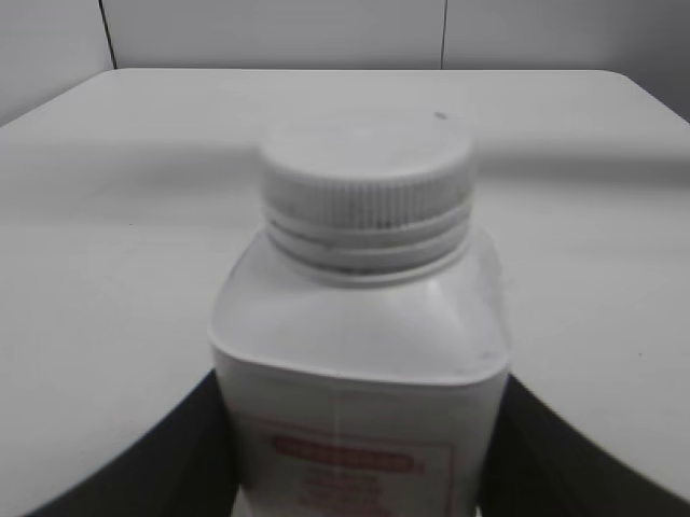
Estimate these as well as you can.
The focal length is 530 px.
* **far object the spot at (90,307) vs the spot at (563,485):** spot at (90,307)
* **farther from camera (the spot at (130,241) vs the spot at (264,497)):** spot at (130,241)
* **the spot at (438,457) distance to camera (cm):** 9
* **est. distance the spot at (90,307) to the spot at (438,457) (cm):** 21
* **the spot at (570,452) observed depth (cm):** 8
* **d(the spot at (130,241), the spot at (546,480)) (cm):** 26
